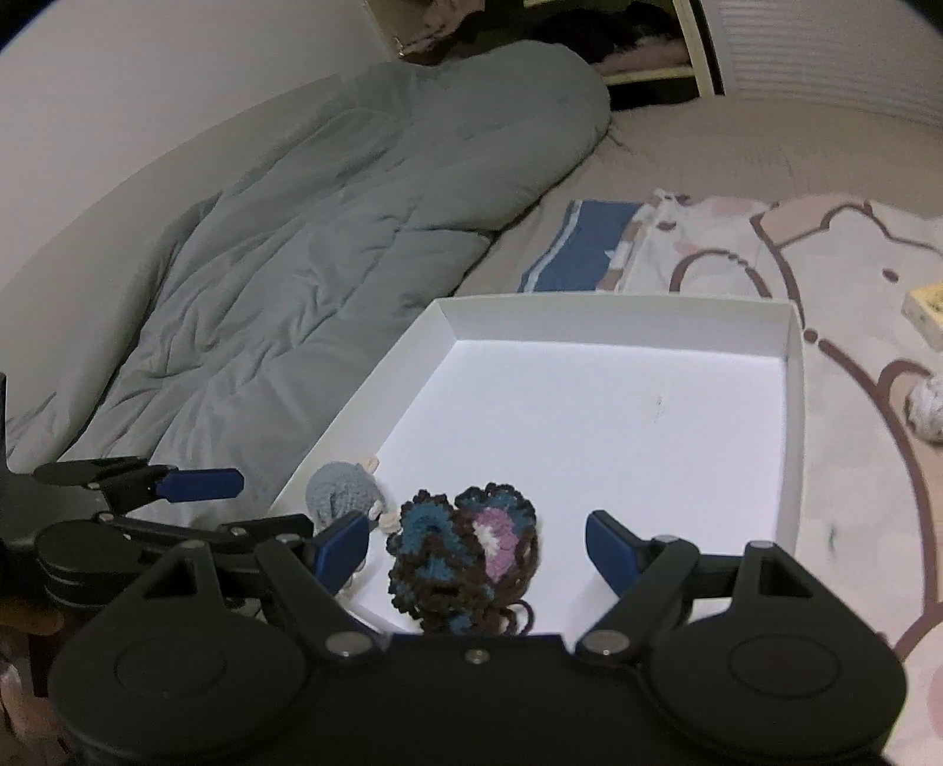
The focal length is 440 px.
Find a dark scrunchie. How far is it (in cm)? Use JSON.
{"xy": [466, 562], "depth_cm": 20.7}
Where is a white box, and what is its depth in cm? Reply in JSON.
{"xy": [659, 410], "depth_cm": 27.9}
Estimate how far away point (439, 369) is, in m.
0.406
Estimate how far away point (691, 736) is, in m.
0.036
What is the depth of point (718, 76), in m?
0.687
